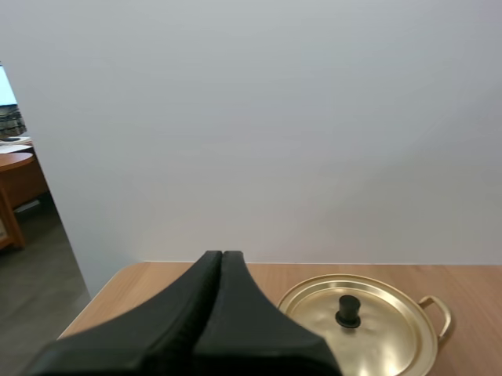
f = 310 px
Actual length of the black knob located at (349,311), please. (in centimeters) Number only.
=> 3
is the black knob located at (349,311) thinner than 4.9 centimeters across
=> yes
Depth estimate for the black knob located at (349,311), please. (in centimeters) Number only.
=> 32
